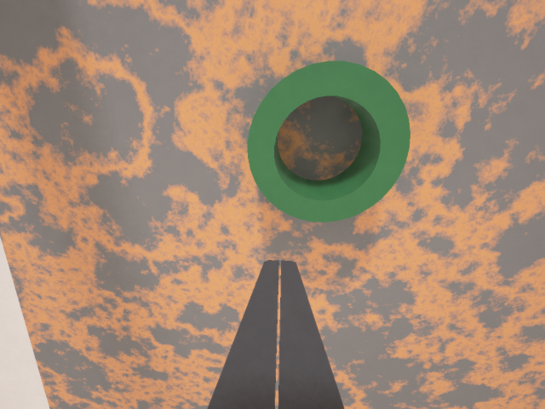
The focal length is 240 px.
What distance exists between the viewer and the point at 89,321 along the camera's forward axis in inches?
13.81

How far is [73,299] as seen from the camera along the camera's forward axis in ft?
1.09

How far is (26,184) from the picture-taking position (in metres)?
0.26

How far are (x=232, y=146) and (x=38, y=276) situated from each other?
1.077 ft

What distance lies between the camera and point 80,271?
0.31m

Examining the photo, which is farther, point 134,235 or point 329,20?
point 134,235

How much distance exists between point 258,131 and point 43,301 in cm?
40.8

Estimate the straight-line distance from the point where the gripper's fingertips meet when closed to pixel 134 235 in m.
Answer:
0.24

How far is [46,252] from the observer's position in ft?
0.98

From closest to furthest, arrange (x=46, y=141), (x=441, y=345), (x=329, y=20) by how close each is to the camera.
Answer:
(x=329, y=20) → (x=46, y=141) → (x=441, y=345)

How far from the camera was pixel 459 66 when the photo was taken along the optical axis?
0.602 feet

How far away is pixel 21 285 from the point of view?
32.8 cm

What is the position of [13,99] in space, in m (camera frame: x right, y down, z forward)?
(-0.241, -0.098, 0.220)

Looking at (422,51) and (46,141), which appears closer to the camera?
(422,51)

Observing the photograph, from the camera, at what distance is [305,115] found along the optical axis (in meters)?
0.21

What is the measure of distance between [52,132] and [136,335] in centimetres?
29.6

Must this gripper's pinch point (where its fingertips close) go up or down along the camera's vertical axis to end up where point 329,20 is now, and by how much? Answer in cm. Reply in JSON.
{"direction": "up", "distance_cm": 16.2}

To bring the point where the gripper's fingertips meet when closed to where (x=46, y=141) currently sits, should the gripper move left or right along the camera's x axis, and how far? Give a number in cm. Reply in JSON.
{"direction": "left", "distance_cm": 22.8}

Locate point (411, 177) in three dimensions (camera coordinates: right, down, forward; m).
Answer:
(0.132, -0.025, 0.224)

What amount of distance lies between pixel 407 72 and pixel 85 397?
0.71 metres

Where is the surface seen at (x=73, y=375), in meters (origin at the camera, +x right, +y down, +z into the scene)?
(-0.352, 0.302, 0.418)

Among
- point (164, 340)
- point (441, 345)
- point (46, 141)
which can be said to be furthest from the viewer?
point (164, 340)

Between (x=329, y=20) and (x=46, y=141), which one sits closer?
(x=329, y=20)

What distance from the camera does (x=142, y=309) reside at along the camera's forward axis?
0.33m

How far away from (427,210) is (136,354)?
0.46m

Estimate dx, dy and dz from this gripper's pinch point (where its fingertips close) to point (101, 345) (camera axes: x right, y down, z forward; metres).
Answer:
(-0.273, 0.199, 0.279)
